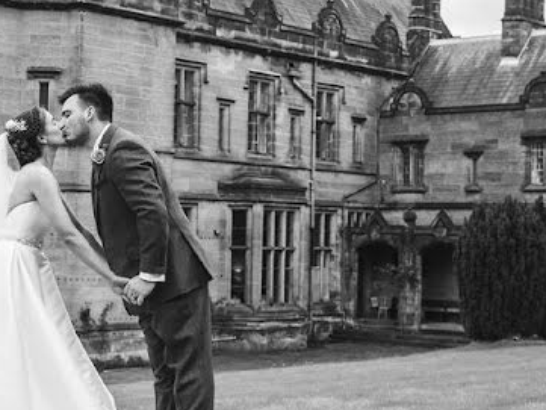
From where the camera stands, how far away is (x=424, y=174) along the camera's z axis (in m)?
39.4

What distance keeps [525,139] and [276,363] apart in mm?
11815

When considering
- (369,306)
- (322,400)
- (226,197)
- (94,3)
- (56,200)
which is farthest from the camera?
(369,306)

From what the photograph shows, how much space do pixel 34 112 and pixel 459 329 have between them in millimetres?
28979

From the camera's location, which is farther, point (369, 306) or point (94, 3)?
point (369, 306)

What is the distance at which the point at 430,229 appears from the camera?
37.3 meters

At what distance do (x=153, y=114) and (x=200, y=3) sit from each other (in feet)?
15.1

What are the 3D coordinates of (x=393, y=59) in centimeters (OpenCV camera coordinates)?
(371, -450, 4046)

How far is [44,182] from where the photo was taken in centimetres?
846

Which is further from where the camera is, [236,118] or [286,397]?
[236,118]

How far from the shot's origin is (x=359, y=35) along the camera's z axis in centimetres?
4061

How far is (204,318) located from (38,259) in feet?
3.93

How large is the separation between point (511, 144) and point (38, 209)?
3068 cm

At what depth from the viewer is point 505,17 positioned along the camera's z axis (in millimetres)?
40298

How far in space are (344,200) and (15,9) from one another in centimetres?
1377

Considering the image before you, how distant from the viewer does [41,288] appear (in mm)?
8514

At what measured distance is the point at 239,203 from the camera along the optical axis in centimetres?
3381

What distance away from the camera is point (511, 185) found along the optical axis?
3786cm

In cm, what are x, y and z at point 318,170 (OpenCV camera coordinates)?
(128, -100, 3730)

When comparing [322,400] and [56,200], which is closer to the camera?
[56,200]

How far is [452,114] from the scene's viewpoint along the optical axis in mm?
38699

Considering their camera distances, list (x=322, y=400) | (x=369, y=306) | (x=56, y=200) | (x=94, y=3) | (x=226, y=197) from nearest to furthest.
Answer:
(x=56, y=200) < (x=322, y=400) < (x=94, y=3) < (x=226, y=197) < (x=369, y=306)

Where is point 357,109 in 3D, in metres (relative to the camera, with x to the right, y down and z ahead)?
(2.51, -2.85, 39.02)
